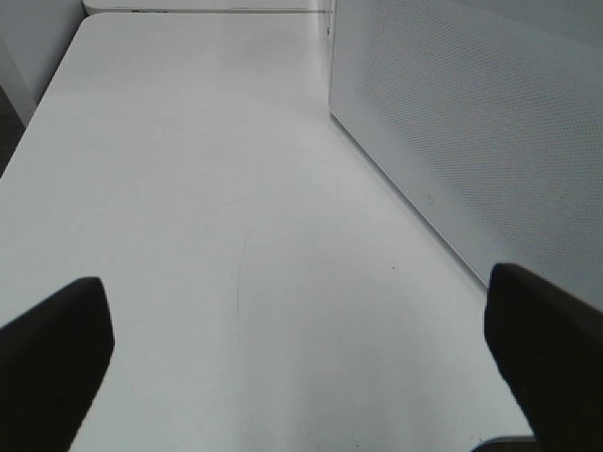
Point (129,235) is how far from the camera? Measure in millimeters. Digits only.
445
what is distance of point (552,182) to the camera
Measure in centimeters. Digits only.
29.9
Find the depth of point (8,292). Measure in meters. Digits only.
0.409
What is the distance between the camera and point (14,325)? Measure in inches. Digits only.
3.7
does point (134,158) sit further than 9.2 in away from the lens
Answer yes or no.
Yes
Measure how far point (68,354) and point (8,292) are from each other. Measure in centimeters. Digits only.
36.7
